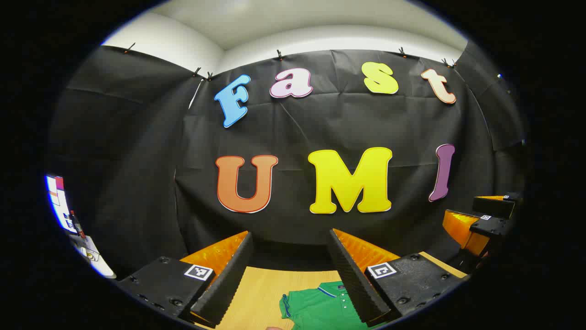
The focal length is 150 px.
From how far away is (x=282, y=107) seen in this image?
64.2cm

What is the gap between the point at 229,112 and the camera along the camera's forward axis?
2.250 ft

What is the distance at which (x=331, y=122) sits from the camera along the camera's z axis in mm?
582

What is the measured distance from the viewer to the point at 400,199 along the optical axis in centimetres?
48.1

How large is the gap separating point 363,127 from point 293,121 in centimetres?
30.9

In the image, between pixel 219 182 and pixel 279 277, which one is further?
pixel 219 182

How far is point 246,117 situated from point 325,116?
377 mm

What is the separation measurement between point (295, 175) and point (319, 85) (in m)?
0.516

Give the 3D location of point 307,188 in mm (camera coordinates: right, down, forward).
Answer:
(61, 95, 563)

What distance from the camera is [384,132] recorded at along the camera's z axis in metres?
0.532

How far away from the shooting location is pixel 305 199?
55.9 cm

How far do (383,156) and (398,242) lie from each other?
1.568 ft

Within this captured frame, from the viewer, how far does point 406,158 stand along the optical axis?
1.623ft

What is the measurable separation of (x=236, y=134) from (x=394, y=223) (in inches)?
34.14

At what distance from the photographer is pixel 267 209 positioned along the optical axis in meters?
0.559

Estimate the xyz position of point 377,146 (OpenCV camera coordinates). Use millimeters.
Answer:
(361, -96, 534)

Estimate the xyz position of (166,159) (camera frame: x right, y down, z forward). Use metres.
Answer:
(-0.642, -0.046, 0.546)

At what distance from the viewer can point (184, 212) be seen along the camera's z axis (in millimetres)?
557

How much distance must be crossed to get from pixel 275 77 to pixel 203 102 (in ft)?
1.515
